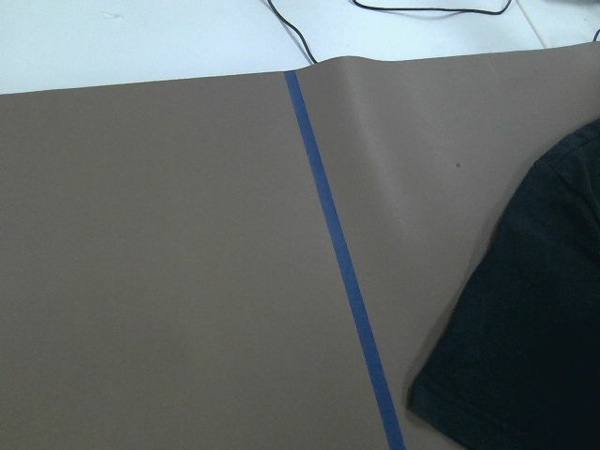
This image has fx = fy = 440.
Can you tell how far the spot at pixel 399,352 is from the camera? Roughly is fine.
Answer: Looks like 28 centimeters.
Which is further into the scene, the spot at pixel 94,278 or the spot at pixel 449,239?
Answer: The spot at pixel 449,239 is farther.
quick q: the spot at pixel 393,336 farther from cam than the spot at pixel 503,69?
Answer: No
Which would the camera see as farther away: the spot at pixel 180,263 or the spot at pixel 186,125?
Answer: The more distant is the spot at pixel 186,125.
